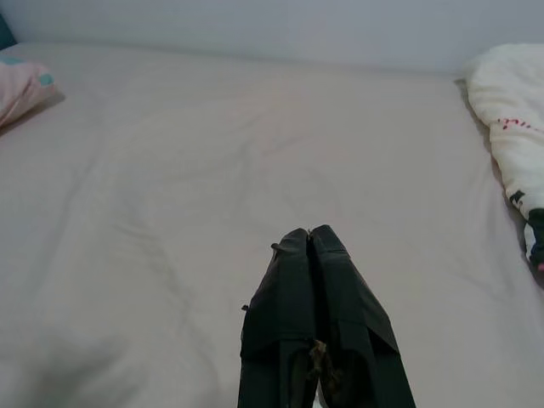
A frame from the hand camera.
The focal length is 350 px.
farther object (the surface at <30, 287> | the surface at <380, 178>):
the surface at <380, 178>
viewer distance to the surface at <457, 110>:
0.660 m
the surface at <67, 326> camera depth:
0.378 m
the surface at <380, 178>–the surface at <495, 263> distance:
0.187 m
